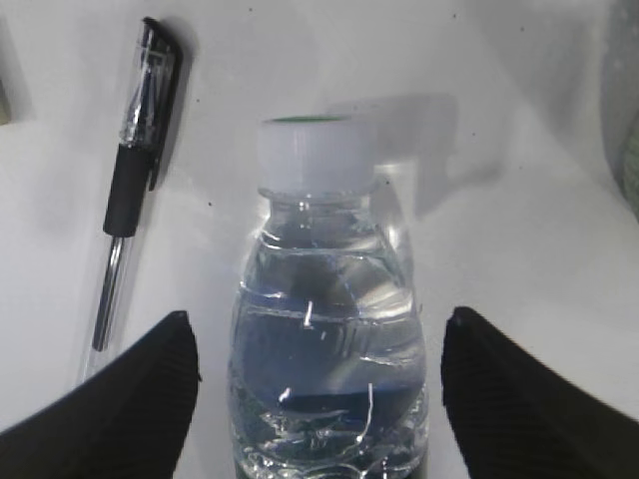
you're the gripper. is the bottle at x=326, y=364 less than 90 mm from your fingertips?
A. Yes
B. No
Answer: A
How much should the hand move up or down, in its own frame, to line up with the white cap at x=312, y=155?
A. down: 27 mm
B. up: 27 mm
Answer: B
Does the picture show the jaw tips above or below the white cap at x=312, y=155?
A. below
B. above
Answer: A
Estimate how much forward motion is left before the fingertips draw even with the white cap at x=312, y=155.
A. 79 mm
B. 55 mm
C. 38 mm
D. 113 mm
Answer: B
